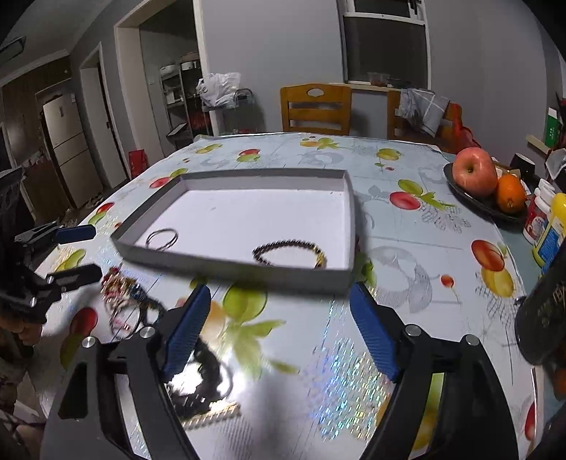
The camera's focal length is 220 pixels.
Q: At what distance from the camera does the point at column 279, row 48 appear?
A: 1.025 meters.
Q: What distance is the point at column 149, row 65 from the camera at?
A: 1.661 meters.
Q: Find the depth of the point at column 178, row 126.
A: 2.357 meters.
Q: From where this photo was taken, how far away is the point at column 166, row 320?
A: 0.080 meters.
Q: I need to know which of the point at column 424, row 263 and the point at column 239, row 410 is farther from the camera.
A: The point at column 424, row 263.
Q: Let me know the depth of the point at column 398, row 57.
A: 0.894 meters.
